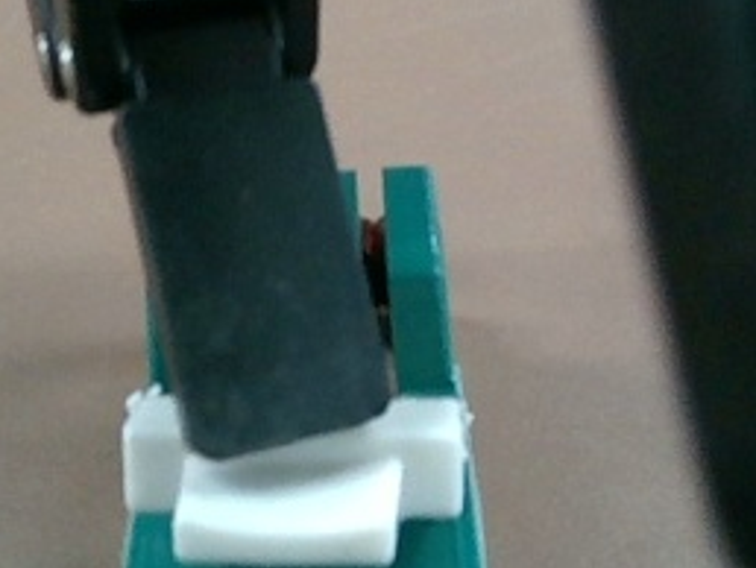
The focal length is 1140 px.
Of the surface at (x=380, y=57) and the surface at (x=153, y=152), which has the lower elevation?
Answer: The surface at (x=380, y=57) is lower.
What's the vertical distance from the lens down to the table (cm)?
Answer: The camera is at 14.2 cm.
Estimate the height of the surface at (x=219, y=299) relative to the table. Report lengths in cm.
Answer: Its height is 6.7 cm.
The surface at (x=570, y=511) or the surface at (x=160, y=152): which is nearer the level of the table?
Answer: The surface at (x=570, y=511) is lower.
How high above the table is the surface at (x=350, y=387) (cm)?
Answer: Its height is 5.7 cm.
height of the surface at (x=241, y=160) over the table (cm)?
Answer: It's 7.7 cm up.
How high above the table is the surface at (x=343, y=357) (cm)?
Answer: Its height is 6.0 cm.
